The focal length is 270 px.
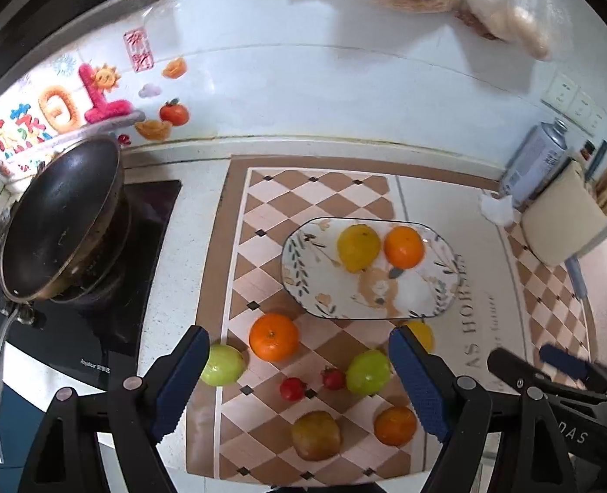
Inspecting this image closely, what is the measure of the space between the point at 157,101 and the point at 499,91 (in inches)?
24.66

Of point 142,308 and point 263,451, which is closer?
point 263,451

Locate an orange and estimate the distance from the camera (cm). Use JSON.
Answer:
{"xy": [403, 247], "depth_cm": 36.0}

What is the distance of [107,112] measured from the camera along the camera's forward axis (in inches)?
14.68

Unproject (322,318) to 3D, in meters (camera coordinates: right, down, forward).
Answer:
(0.025, 0.091, 0.333)

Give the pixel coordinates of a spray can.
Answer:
[535,164]

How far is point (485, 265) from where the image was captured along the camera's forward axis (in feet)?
1.341

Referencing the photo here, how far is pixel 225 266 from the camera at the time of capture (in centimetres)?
39.3

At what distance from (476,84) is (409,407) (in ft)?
1.742

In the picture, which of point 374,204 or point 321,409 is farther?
point 374,204

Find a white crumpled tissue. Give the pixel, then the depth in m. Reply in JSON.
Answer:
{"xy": [498, 210], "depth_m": 0.458}

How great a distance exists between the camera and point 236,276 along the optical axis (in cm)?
38.6

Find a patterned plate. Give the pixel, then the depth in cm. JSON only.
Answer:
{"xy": [317, 290], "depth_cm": 37.1}

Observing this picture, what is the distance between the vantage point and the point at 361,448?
0.272 meters

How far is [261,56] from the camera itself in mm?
330

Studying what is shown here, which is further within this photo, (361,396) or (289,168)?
(289,168)

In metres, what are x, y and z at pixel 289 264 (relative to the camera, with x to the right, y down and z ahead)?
(-0.019, 0.025, 0.376)

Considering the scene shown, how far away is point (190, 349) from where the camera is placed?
3.58 inches

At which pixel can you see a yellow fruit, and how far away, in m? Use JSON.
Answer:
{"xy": [357, 248], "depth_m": 0.352}

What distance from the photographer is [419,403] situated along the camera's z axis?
0.077m

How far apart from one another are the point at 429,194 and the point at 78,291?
64.0 centimetres

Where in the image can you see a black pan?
(60, 221)

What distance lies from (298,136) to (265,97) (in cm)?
10.5
